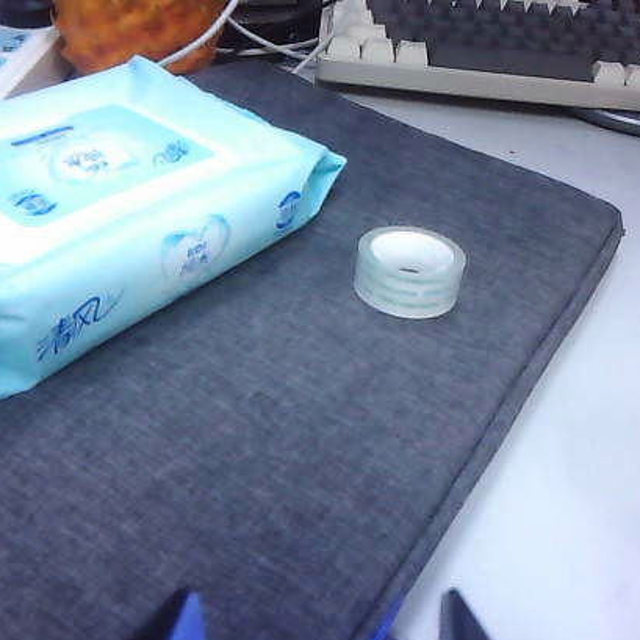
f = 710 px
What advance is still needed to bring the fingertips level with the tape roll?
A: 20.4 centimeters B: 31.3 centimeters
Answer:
A: 20.4 centimeters
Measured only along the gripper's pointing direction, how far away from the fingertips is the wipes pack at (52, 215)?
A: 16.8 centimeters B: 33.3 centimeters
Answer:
A: 16.8 centimeters
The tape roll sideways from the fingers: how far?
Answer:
right by 1.7 centimeters
